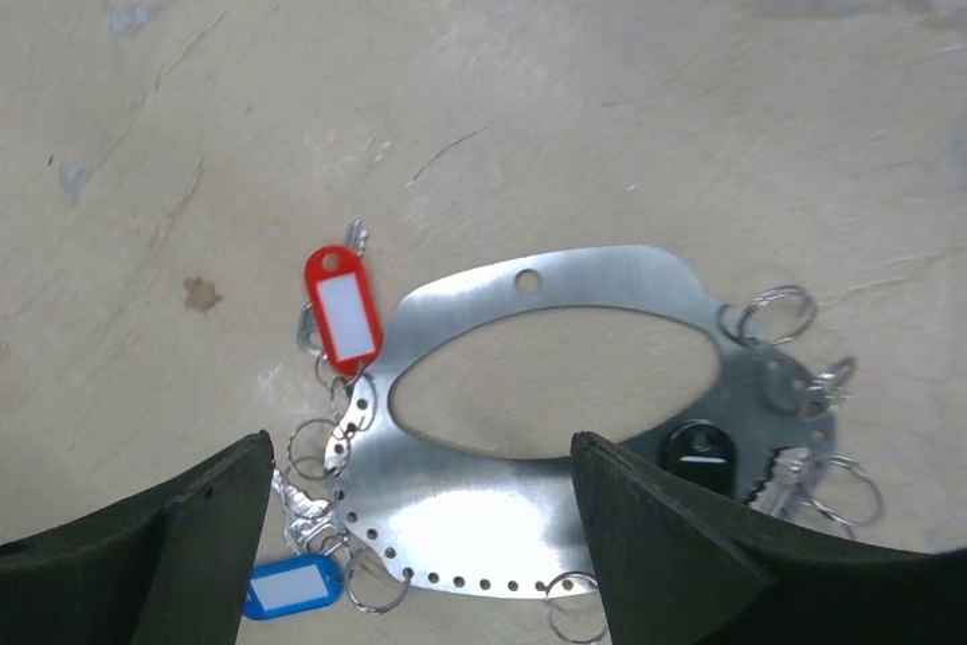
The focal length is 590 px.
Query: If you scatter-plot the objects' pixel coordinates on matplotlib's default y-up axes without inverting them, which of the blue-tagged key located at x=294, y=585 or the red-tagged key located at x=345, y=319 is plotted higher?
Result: the blue-tagged key
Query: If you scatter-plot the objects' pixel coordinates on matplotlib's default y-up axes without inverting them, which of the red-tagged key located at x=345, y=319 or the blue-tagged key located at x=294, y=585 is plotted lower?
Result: the red-tagged key
